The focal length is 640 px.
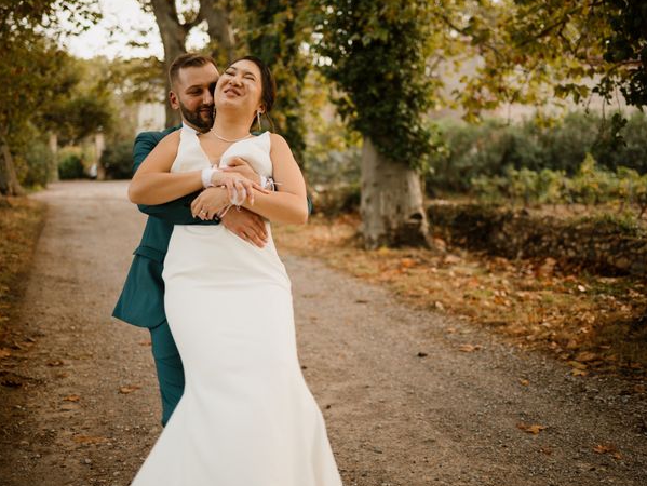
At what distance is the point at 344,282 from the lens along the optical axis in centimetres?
959

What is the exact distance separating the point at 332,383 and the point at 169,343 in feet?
8.80

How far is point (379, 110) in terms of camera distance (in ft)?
36.5

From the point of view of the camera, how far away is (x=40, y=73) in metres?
21.5

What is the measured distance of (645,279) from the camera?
27.6 feet

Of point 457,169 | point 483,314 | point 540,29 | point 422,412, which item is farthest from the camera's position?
point 457,169

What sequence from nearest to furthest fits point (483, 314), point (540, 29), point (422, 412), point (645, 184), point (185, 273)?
point (185, 273) < point (422, 412) < point (483, 314) < point (540, 29) < point (645, 184)

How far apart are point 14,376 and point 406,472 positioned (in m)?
3.40

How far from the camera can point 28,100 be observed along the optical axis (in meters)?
18.1

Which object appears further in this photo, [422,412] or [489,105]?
[489,105]

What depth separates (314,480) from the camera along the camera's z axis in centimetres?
255

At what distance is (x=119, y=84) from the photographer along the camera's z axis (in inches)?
963

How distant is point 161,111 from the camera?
7185 centimetres

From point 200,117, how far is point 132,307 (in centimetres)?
98

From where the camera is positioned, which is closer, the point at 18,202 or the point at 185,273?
the point at 185,273

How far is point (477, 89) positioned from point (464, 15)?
6202 mm

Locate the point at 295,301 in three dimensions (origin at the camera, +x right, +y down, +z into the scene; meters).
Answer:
(-0.37, 0.78, 8.41)

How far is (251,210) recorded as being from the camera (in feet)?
8.94

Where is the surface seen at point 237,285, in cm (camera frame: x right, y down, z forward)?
(-36, 18, 266)

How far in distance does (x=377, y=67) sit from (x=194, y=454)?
9342mm

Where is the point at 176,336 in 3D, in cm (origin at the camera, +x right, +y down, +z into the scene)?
(-62, 40, 269)

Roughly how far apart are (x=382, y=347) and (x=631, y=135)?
10.8 metres

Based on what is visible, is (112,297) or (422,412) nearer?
(422,412)
